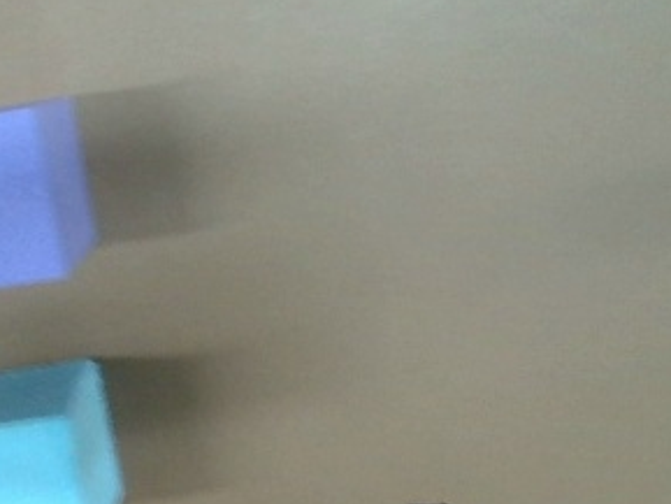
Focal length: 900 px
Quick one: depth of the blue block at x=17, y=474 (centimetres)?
approximately 31.3 cm
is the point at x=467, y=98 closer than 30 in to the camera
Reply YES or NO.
YES
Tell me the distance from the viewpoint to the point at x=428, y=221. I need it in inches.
approximately 14.5 in
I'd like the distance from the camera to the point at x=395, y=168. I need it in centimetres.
approximately 36.1 cm
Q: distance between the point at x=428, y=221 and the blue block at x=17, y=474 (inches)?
approximately 7.2 in
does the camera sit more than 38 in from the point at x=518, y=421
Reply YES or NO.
NO
